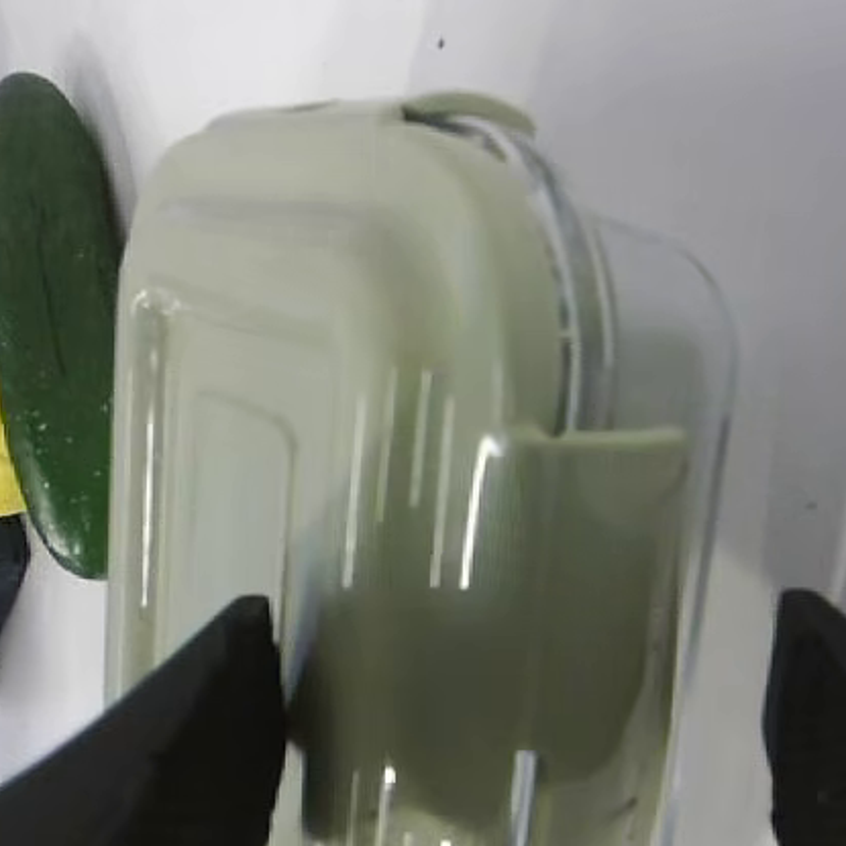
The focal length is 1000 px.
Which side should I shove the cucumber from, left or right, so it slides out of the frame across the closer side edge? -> Right
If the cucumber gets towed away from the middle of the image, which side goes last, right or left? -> Right
